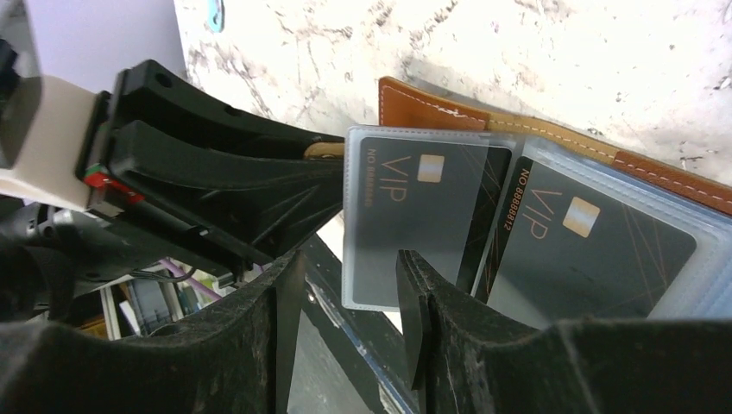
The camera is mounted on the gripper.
How far is it from the fingertips to the dark card located at <588, 259>?
Options: 4 cm | 30 cm | 8 cm | 16 cm
Answer: 8 cm
